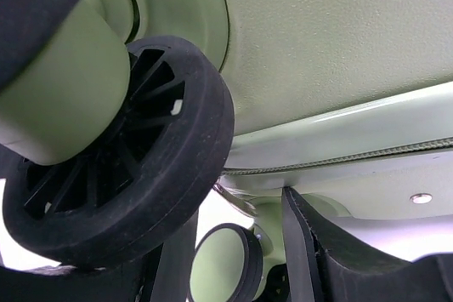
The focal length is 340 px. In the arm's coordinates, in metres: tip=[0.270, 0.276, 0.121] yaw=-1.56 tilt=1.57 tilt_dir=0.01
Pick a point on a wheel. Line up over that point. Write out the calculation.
Wheel: at (227, 265)
Where the gripper would land: (240, 197)
Gap right in the image ≈ -0.025 m
Gap up in the image ≈ -0.015 m
Image right, in the arm's axes = (cos(yaw), sin(yaw)) = (cos(-1.56), sin(-1.56)) = (0.011, -1.000)
Image up, in the arm's axes = (-sin(yaw), cos(yaw)) = (1.000, 0.011)
Move = gap right × image right + gap up × image up = -0.025 × (0.011, -1.000) + (-0.015) × (1.000, 0.011) = (-0.015, 0.025) m
New position = tip + move = (0.270, 0.276) + (-0.015, 0.025) = (0.255, 0.301) m
Distance to move = √((-0.015)² + 0.025²) = 0.029 m
Lined up before moving (within 0.02 m)? 0.029 ≥ 0.02, so no
